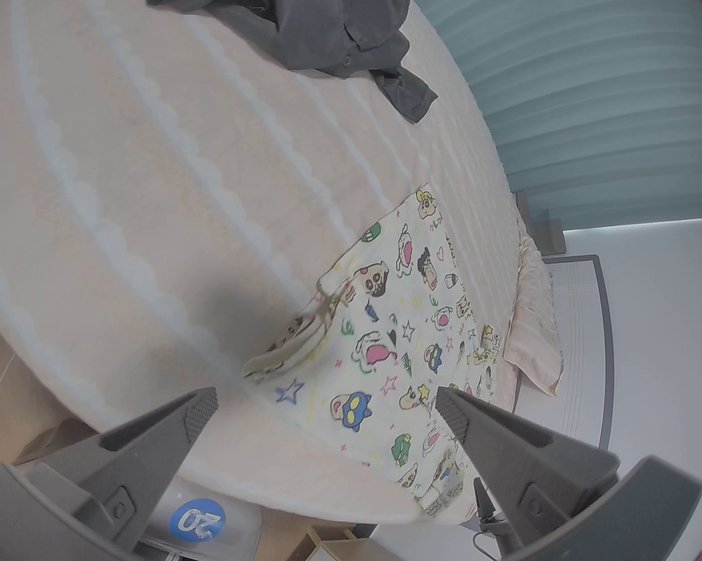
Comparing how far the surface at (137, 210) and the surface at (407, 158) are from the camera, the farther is the surface at (407, 158).
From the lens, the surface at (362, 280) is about 0.230 m away.
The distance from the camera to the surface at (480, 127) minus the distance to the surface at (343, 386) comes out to 0.596 m.
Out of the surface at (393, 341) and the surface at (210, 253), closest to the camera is the surface at (210, 253).
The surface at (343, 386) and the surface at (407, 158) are 0.307 m apart.
